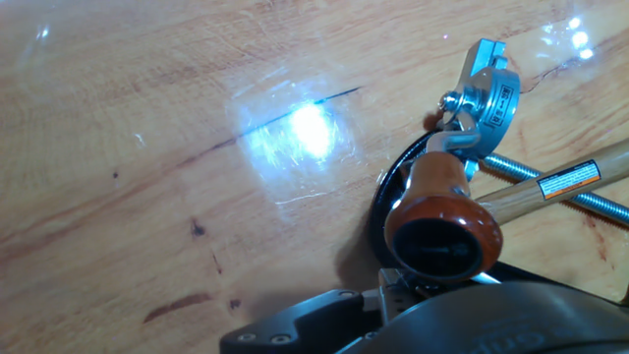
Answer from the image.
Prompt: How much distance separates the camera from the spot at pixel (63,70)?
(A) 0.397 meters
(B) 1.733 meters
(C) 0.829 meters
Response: A

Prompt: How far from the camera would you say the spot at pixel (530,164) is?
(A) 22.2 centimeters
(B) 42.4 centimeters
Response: B

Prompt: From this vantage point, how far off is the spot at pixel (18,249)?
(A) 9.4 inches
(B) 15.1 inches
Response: B

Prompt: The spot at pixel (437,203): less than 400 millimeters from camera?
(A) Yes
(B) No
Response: A

